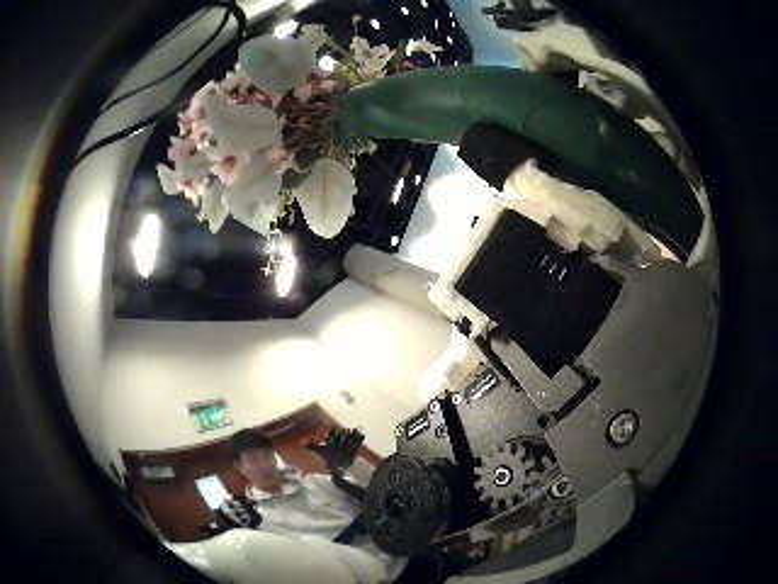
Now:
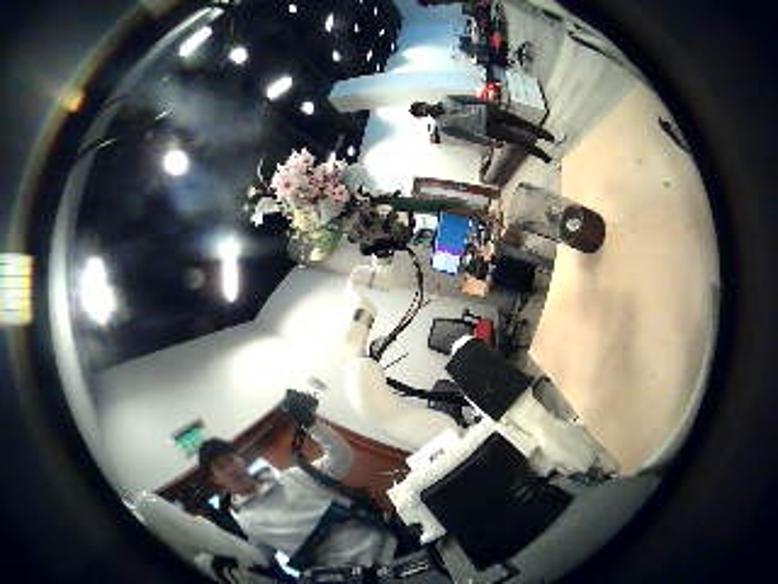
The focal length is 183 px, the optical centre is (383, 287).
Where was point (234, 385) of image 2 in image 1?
[265, 376]
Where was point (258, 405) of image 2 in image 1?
[285, 401]
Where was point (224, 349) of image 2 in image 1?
[260, 338]
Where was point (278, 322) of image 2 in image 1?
[319, 327]
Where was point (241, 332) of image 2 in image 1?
[280, 326]
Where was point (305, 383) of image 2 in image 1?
[335, 394]
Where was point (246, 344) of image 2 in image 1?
[283, 339]
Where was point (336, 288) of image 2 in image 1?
[382, 308]
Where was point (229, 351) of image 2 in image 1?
[264, 342]
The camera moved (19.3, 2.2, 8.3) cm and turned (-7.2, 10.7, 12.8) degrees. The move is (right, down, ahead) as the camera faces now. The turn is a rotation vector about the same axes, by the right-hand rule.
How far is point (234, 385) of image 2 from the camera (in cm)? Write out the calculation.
In image 1: (265, 376)
Lens distortion: too large to triangulate
Estimated depth ≈ 125.0 cm
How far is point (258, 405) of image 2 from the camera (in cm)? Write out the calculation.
In image 1: (285, 401)
Lens distortion: too large to triangulate
Estimated depth ≈ 117.9 cm
